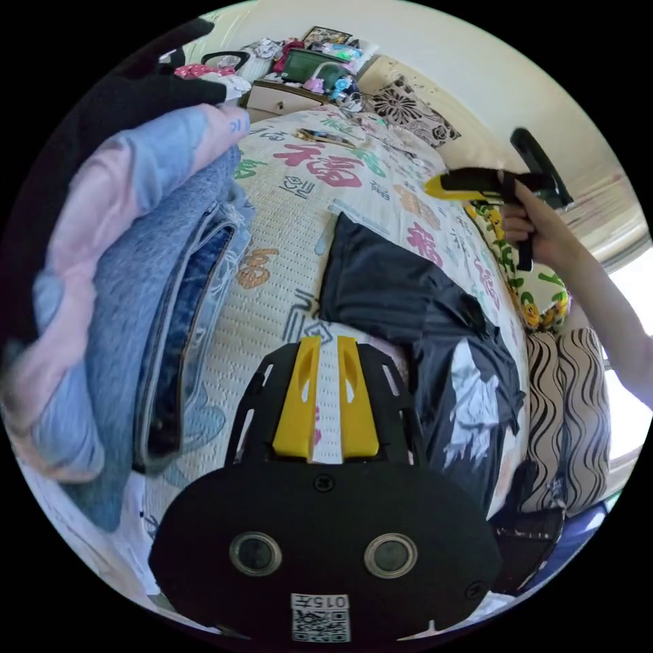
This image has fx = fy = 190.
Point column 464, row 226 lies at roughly eighty centimetres from the camera.
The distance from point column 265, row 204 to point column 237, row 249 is sixteen centimetres.
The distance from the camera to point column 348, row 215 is thirty-eight centimetres.
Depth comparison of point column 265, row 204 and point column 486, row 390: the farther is point column 486, row 390.
